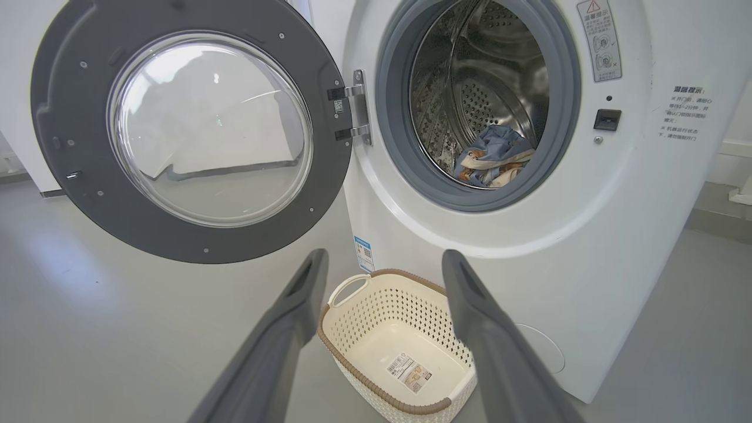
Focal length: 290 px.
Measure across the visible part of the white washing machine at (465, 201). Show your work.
True size ≈ 69.8 cm
Opposite edges: (73, 201), (693, 201)
Size in pixels = 693 − 73 = 620 px
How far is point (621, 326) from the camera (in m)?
0.340
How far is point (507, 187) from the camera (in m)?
0.403
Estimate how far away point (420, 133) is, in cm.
57.6
